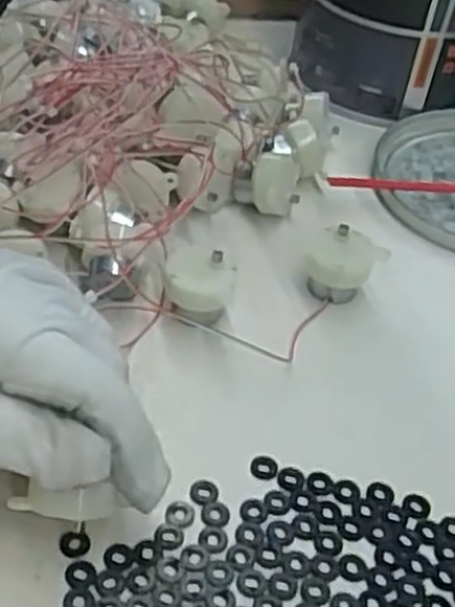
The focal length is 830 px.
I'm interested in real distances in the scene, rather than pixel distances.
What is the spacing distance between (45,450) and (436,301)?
0.220 meters

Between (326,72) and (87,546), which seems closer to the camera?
(87,546)

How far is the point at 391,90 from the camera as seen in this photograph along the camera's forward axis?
19.91 inches

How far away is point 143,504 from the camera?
279 mm

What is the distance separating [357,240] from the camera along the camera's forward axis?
397 millimetres

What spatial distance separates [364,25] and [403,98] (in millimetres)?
51

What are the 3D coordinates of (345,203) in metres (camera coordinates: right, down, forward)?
(0.065, -0.055, 0.459)

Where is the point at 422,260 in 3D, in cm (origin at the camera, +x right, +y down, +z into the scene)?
(9.9, -2.2, 42.9)

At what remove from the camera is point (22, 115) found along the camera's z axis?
0.431 m

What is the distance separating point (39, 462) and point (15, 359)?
0.111ft

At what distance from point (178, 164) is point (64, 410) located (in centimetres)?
18.0

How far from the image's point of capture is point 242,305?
39.1 centimetres

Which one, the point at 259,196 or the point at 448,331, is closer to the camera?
the point at 448,331

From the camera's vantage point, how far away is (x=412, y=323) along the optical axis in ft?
1.299

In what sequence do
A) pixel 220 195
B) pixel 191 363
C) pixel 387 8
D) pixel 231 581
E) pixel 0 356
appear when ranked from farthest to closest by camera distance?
pixel 387 8 > pixel 220 195 > pixel 191 363 > pixel 231 581 > pixel 0 356

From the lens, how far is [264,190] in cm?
43.1

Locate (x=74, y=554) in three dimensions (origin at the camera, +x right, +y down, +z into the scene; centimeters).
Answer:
(-5.4, 8.9, 29.1)

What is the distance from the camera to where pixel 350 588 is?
0.293m

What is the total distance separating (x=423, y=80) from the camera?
499 mm

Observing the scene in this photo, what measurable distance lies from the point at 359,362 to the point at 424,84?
8.25 inches

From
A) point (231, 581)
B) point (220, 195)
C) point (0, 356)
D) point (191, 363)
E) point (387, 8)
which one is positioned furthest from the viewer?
point (387, 8)

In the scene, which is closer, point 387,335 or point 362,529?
point 362,529

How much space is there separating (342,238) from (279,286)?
0.124 ft
